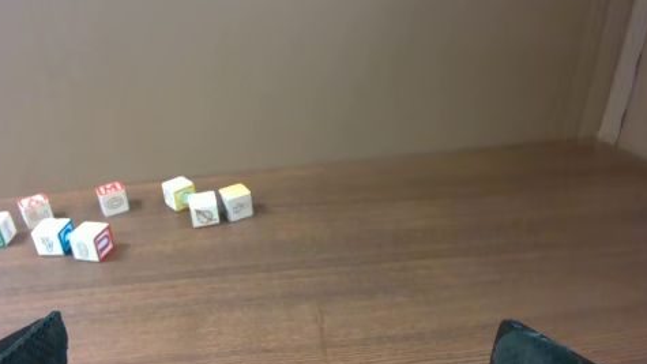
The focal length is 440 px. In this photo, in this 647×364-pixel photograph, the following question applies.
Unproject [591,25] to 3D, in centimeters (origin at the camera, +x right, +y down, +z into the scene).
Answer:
(36.5, -21.5, 63.9)

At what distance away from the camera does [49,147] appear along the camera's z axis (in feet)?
1.87

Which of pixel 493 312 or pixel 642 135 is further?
pixel 642 135

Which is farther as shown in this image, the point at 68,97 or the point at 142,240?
the point at 68,97

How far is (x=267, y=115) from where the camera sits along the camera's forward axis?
60.8 cm

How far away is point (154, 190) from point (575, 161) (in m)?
0.58

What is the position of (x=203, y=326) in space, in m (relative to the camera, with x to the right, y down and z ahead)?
(-0.099, 0.119, 0.357)

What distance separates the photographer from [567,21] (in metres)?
0.63

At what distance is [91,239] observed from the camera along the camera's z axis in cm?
42.9

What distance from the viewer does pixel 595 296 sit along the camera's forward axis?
38.8cm

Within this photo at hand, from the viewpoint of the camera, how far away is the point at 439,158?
2.157ft

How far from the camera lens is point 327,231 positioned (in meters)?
0.49

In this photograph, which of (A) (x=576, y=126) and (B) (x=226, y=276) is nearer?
(B) (x=226, y=276)

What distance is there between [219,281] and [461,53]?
1.461 ft

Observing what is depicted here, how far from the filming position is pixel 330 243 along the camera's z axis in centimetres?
46.6

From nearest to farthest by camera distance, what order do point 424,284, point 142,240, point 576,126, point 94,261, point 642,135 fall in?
point 424,284, point 94,261, point 142,240, point 642,135, point 576,126

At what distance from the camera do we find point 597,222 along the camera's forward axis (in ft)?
1.62

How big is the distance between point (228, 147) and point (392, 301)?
1.116 ft

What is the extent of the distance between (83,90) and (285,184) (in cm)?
29.2

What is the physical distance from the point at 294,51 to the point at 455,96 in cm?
24.0

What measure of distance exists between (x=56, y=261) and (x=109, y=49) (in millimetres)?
268

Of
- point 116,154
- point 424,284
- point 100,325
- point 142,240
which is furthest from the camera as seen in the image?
point 116,154

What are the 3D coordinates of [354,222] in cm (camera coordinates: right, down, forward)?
(3.4, 4.6, 50.3)
